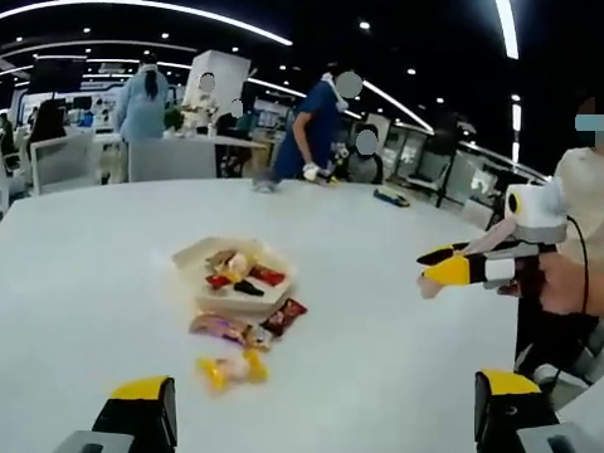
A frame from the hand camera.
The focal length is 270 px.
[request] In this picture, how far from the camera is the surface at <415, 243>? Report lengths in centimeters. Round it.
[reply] approx. 87 centimeters
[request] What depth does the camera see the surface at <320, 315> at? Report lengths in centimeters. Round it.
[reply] approx. 41 centimeters
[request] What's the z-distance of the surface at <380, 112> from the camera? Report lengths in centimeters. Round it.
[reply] approx. 577 centimeters
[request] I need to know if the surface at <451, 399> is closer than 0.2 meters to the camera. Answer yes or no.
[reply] no
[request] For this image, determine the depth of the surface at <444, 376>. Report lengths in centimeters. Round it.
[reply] approx. 31 centimeters
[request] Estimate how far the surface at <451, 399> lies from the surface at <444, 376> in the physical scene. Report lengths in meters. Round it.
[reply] approx. 0.05 meters
